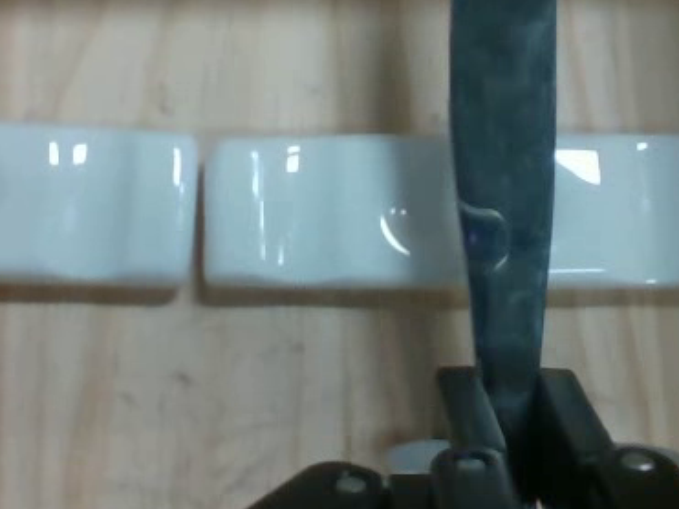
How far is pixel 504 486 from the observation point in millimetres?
134

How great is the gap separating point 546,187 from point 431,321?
0.066m

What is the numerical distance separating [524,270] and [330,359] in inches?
2.68

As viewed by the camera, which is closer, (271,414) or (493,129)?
(493,129)

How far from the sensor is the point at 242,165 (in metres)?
0.234

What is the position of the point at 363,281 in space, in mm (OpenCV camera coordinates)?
(5, 6, 233)

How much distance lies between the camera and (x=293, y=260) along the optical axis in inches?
9.12

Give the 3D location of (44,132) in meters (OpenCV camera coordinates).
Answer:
(-0.062, -0.026, 0.234)

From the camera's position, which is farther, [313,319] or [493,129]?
[313,319]

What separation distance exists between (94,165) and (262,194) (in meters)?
0.036

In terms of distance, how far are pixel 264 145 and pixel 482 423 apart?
9.6 centimetres

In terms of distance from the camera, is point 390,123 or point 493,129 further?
point 390,123

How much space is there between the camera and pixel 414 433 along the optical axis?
236mm

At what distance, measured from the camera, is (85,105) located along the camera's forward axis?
0.811ft

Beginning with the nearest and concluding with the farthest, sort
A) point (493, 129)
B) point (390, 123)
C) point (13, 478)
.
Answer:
point (493, 129), point (13, 478), point (390, 123)

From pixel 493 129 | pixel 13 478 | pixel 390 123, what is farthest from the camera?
pixel 390 123

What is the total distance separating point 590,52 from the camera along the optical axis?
0.841 ft

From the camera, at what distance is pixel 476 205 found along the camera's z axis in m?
0.183

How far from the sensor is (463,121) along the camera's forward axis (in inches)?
7.20

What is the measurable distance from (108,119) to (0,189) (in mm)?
30

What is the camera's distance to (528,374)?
18.1 centimetres

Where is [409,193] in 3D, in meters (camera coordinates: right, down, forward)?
(0.015, -0.013, 0.235)

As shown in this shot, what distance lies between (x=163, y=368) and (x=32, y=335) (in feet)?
0.095
